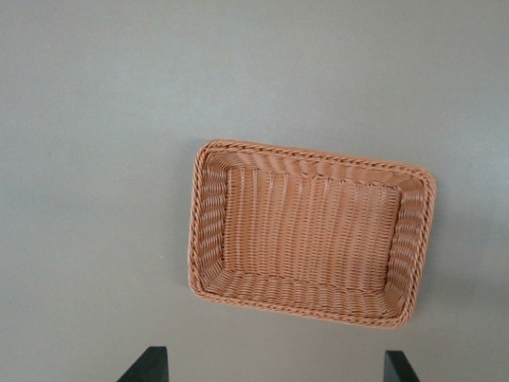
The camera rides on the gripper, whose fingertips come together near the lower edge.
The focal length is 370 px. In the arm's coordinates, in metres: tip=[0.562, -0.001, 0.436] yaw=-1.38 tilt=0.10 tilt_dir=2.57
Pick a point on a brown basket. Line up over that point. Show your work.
Brown basket: pixel (306, 232)
Going straight down, the gripper lands at: (312, 226)
Offset right in the picture ≈ -0.009 m
Offset up in the picture ≈ -0.010 m
Picture right, in the arm's axes = (cos(yaw), sin(yaw)) = (cos(-1.38), sin(-1.38)) = (0.190, -0.982)
Picture up, in the arm's axes = (-sin(yaw), cos(yaw)) = (0.982, 0.190)
Move = offset right · picture right + offset up · picture up = -0.009 · (0.190, -0.982) + (-0.010) · (0.982, 0.190) = (-0.012, 0.007) m
Target = tip + move = (0.562, -0.001) + (-0.012, 0.007) = (0.550, 0.006) m
Distance to move = √((-0.012)² + 0.007²) = 0.014 m
Already lined up (within 0.02 m)? 0.014 < 0.02, so yes
